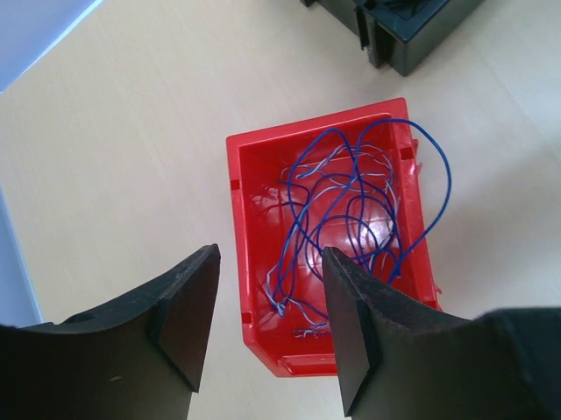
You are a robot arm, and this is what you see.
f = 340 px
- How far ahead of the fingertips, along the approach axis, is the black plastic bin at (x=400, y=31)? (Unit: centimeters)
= 13.4
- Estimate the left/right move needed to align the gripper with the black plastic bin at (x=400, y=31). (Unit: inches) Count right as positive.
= 3.0
